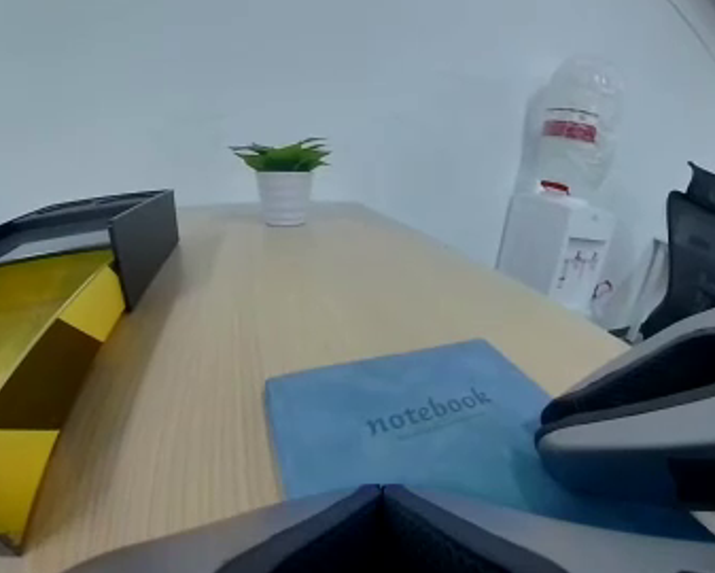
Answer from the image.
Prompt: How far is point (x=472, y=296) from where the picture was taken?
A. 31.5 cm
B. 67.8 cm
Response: A

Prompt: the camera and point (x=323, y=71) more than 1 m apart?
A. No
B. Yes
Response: A

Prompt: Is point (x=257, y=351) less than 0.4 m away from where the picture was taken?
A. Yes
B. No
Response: A

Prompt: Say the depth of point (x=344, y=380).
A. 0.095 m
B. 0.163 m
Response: B

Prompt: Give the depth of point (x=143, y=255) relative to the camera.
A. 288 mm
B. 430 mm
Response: A

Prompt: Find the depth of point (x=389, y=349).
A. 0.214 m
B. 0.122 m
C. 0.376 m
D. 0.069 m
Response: A

